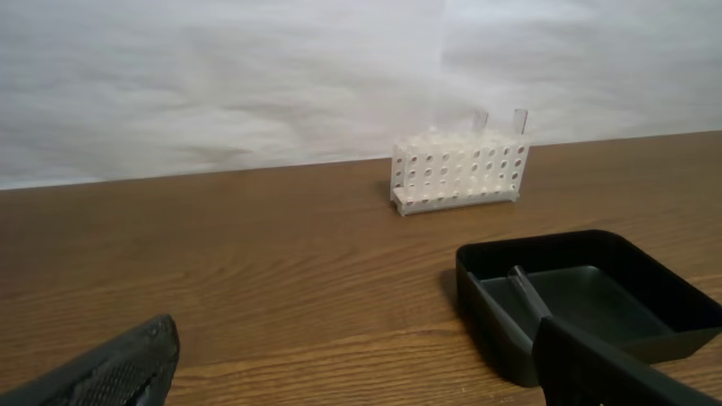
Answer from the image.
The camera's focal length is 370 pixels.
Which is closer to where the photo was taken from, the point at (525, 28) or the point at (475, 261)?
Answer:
The point at (475, 261).
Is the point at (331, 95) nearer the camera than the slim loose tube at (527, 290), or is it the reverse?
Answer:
The slim loose tube at (527, 290).
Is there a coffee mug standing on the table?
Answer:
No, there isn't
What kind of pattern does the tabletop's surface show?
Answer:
Wood grain
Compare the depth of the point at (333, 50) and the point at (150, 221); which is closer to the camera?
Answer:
The point at (150, 221).
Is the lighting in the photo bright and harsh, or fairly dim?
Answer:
Fairly dim
